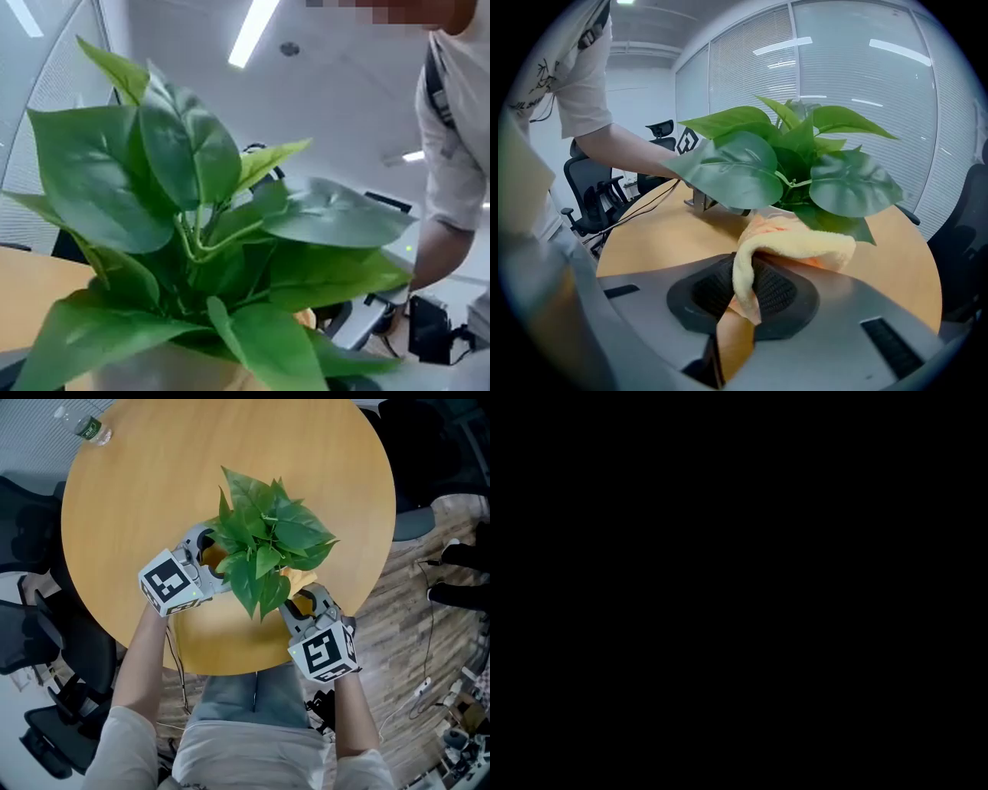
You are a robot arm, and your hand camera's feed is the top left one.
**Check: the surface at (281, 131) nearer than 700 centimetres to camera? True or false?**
true

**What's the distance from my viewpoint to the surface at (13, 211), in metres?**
0.727

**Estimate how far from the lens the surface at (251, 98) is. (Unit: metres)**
3.536

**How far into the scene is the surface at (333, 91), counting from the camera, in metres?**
3.124

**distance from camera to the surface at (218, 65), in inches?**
125.3

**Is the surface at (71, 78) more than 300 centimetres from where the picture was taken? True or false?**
false

